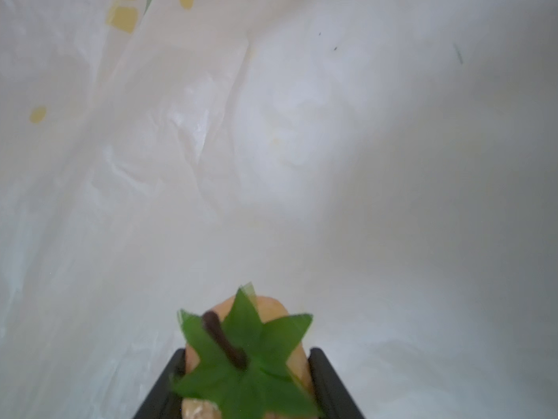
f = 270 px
Give the pixel coordinates of the leafy fruit. If something is missing from the image, reply not visible.
Answer:
<247, 375>
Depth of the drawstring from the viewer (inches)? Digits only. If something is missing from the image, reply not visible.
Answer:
not visible
